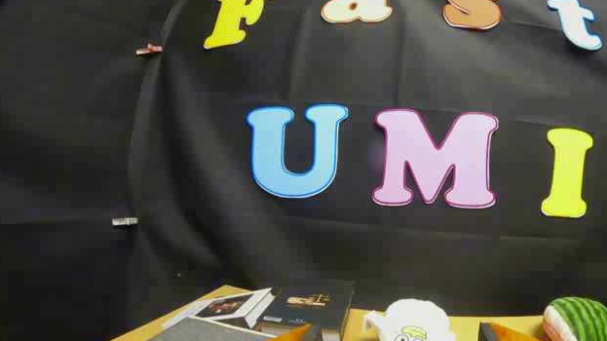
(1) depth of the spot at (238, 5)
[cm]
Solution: 111.7 cm
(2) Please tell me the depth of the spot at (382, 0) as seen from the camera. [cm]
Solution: 93.4 cm
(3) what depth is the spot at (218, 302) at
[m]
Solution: 0.731 m
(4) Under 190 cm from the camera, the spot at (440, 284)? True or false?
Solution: true
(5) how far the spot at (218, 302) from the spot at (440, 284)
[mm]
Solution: 642 mm
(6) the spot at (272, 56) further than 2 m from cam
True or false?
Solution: false
